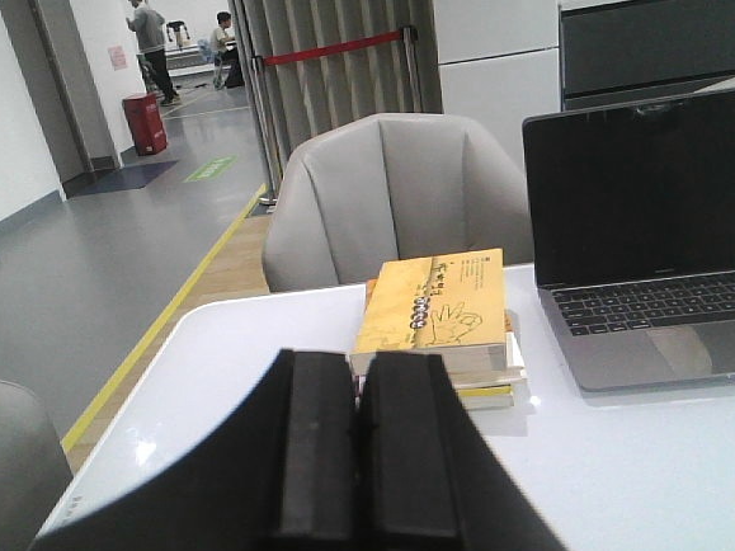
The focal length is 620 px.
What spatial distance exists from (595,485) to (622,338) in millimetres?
201

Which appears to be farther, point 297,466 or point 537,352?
point 537,352

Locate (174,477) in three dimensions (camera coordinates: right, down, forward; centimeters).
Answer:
(-2.3, 2.4, 7.6)

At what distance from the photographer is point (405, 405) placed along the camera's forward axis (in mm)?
96

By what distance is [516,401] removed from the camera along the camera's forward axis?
0.591m

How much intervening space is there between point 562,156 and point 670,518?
16.11 inches

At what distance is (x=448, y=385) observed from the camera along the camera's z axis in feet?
0.340

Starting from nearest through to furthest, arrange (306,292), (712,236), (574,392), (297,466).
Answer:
(297,466) < (574,392) < (712,236) < (306,292)

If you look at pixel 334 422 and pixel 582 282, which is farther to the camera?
pixel 582 282

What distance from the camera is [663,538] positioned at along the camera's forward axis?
43.3 centimetres

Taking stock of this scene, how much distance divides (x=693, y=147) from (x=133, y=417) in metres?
0.682

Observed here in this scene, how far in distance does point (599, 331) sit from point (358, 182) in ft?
1.855

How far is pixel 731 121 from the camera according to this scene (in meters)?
0.696

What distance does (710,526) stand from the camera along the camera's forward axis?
43.5cm

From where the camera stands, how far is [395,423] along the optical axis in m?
0.091

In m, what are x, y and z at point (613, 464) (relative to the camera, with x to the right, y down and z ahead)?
(0.194, 0.148, 0.501)

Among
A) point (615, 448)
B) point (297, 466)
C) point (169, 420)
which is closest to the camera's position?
point (297, 466)

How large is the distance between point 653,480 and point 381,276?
0.362 metres

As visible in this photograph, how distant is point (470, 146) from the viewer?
1.084m

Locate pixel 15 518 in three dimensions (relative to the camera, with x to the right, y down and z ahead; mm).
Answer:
(-388, 268, 696)

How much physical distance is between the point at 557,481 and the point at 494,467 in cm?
45.1

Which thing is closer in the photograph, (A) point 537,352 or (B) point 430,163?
(A) point 537,352

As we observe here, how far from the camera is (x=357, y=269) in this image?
113.0 cm
